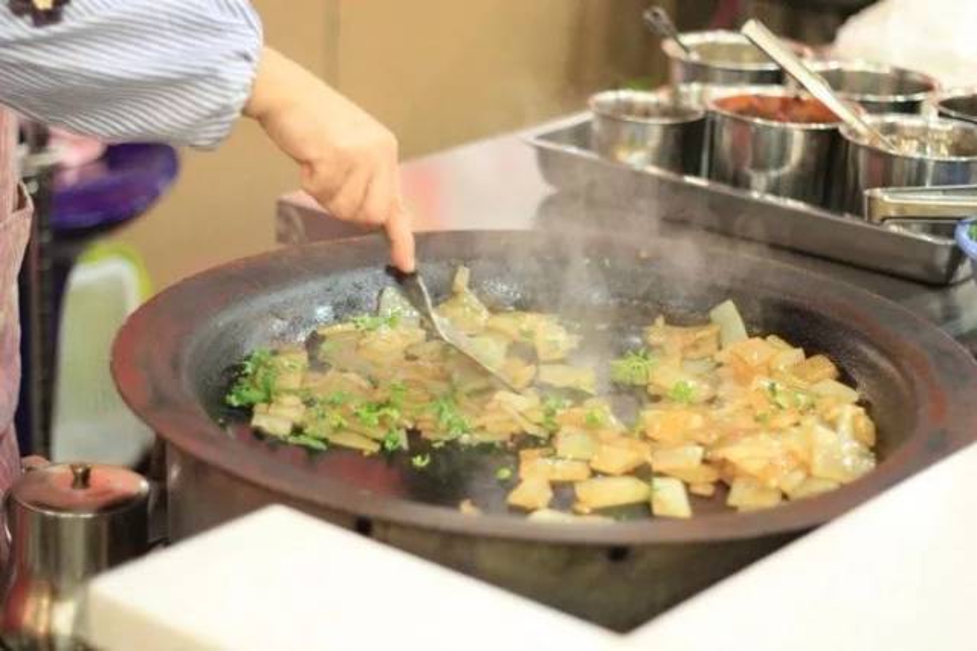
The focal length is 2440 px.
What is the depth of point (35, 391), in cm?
253.1
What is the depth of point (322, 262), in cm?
185.6
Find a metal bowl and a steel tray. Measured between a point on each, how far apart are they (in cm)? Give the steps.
Metal bowl: at (722, 60), depth ≈ 245.5 cm
Steel tray: at (741, 211), depth ≈ 208.4 cm
Gap in the image plane ≈ 17.0 cm
Depth gap = 245.5 - 208.4 = 37.1 cm
Straight-line distance = sqrt(gap in the image plane^2 + depth gap^2) = sqrt(17.0^2 + 37.1^2) = 40.8 cm
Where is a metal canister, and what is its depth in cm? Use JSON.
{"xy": [877, 84], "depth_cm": 233.9}
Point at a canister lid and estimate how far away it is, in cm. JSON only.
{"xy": [80, 489], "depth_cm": 155.7}
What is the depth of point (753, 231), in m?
2.09
